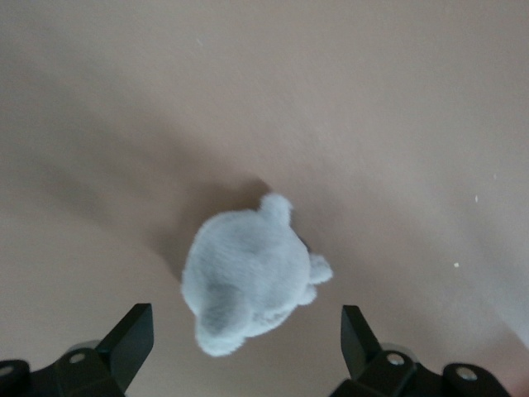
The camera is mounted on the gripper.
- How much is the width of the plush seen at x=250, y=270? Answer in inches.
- 3.4in.
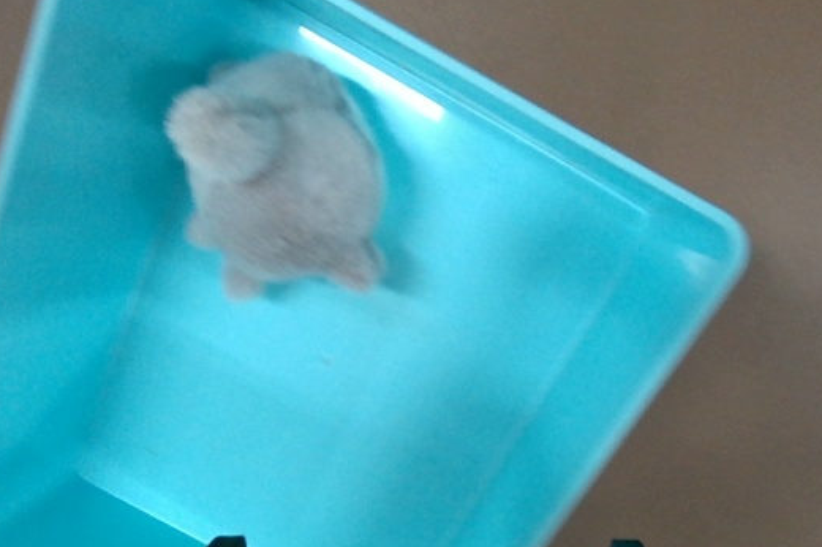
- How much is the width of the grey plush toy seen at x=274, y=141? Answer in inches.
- 3.2in.
